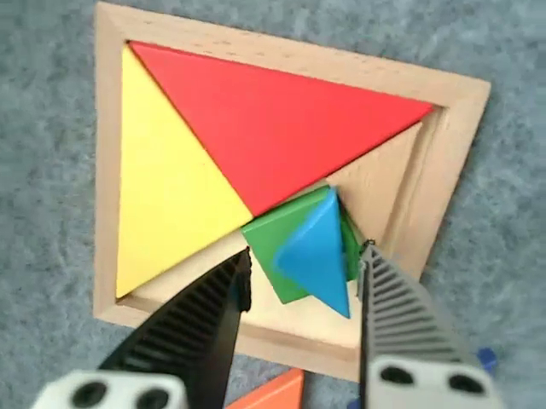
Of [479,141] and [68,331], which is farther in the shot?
[68,331]

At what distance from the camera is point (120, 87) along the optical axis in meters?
0.126

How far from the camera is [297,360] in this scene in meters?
0.158

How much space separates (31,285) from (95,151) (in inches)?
2.91

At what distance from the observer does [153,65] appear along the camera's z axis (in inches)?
4.77

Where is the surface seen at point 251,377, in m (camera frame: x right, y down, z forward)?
(-0.010, 0.078, 0.175)

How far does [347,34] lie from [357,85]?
0.058 feet

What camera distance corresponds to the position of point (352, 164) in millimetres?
126

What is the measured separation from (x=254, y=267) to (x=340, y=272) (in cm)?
3.7

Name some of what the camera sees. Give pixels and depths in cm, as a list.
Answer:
- blue triangle (315, 260): 13.1 cm

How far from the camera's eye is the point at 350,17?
119 millimetres

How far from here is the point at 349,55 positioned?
4.51 inches

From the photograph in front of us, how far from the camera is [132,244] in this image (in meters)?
0.146

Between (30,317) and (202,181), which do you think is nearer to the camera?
(202,181)

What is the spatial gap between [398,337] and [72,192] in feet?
0.429

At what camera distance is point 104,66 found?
0.408ft

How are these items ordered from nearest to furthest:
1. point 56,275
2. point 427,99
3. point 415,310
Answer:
1. point 415,310
2. point 427,99
3. point 56,275

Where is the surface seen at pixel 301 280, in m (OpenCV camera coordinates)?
(0.010, 0.026, 0.134)
